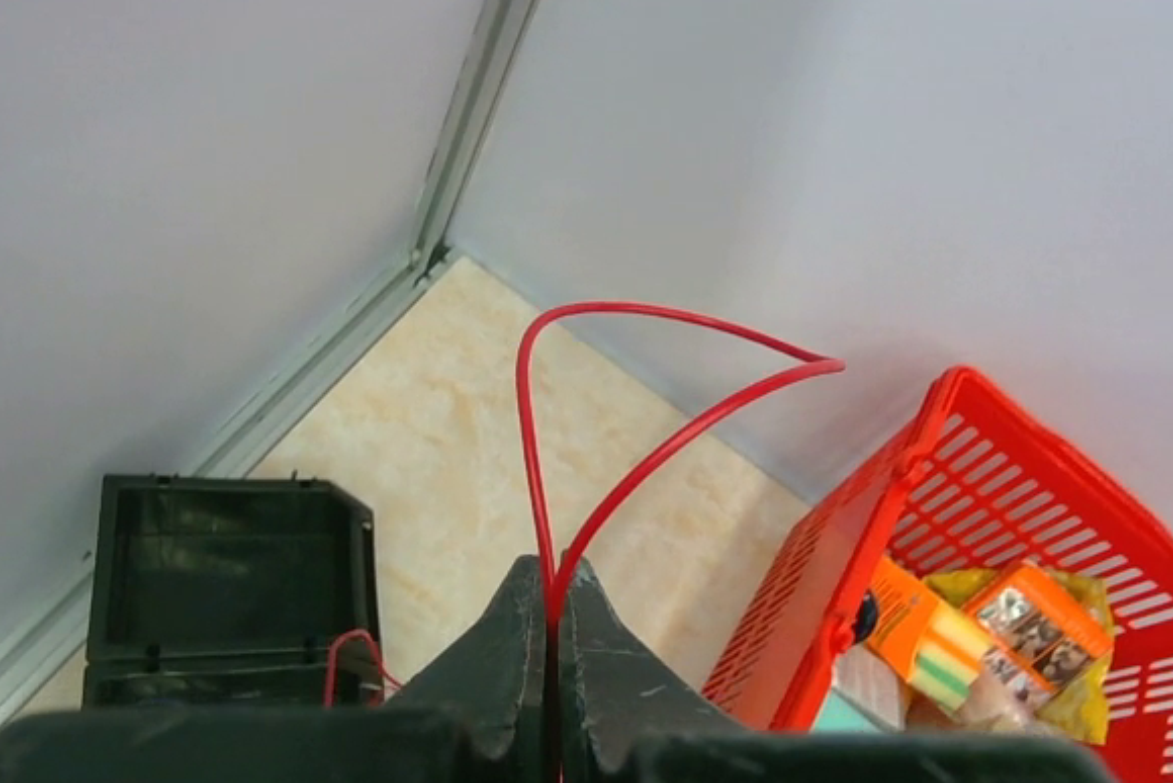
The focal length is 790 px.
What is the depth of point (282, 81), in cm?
42.6
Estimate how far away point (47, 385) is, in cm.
41.0
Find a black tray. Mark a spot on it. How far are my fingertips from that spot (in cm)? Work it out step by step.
Where the fingertips would meet: at (555, 574), depth: about 14.9 cm
Black tray: at (213, 567), depth: about 55.8 cm
Ahead = object depth - fingertip depth = 55.8 - 14.9 = 40.9 cm
Right of the fingertips: about -24.0 cm
Down from the fingertips: about 4.8 cm
Straight-line distance = sqrt(ahead^2 + right^2 + down^2) = sqrt(40.9^2 + (-24.0)^2 + 4.8^2) = 47.7 cm
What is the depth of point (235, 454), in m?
0.64
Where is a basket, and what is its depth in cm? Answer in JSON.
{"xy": [973, 486], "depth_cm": 66.6}
